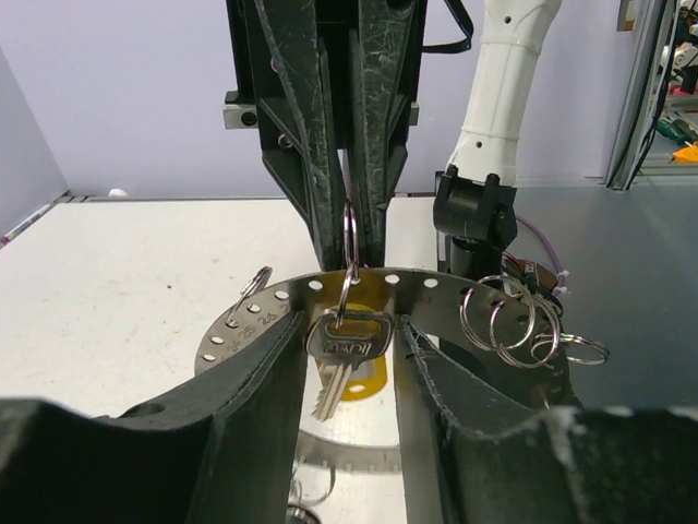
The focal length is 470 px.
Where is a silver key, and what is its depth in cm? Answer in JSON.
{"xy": [343, 349], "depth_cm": 13.9}
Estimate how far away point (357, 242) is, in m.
0.135
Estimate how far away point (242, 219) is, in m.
0.780
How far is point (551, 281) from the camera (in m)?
0.595
